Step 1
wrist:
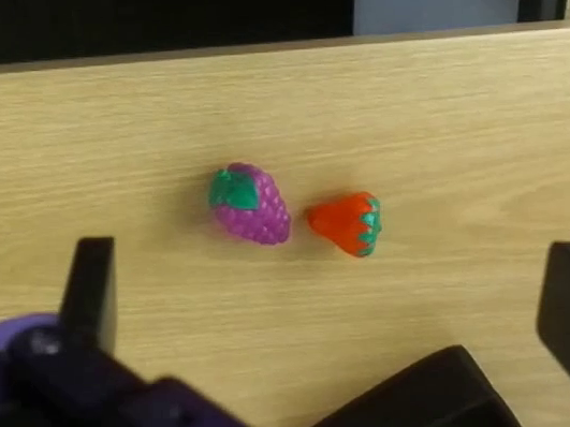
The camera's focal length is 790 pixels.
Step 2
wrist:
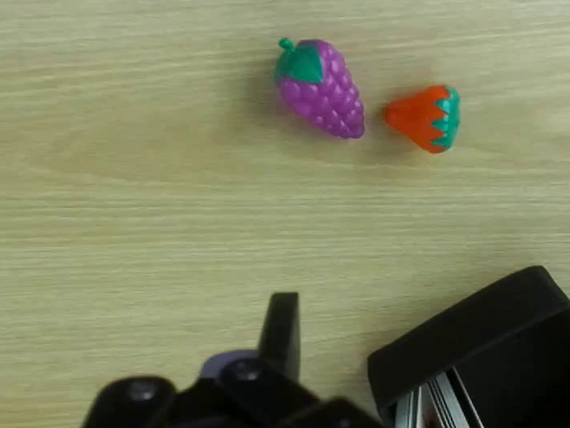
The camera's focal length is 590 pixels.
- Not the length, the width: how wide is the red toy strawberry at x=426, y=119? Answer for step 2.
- 5.3 centimetres
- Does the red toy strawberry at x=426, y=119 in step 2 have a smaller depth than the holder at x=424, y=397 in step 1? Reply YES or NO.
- YES
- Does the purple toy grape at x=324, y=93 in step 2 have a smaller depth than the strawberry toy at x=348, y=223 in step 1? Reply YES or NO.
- YES
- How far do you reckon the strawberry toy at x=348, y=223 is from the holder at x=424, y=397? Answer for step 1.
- 17.0 centimetres
